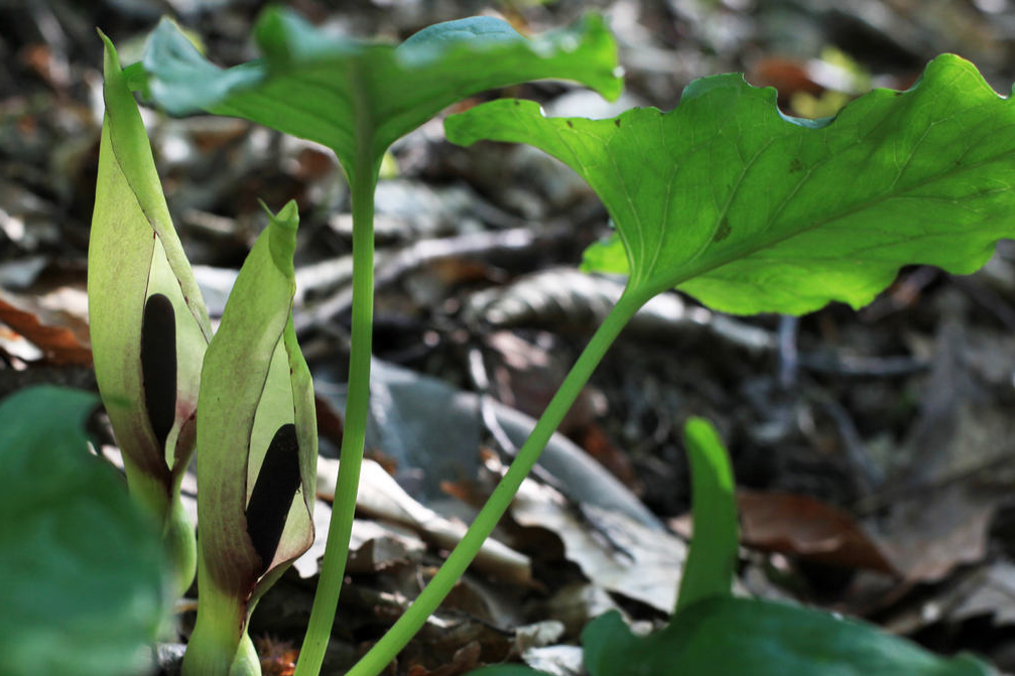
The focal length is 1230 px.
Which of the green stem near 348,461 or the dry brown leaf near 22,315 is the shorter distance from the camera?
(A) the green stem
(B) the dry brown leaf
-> A
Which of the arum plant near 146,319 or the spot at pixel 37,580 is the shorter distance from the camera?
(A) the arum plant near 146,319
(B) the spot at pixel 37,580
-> B
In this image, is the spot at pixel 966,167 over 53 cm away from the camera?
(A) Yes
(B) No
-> B
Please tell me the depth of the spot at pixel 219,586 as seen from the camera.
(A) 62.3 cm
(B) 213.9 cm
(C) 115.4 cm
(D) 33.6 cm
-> D
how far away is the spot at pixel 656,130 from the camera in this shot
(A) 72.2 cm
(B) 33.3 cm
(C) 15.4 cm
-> B
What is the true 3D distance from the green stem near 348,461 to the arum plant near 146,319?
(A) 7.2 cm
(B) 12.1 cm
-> A
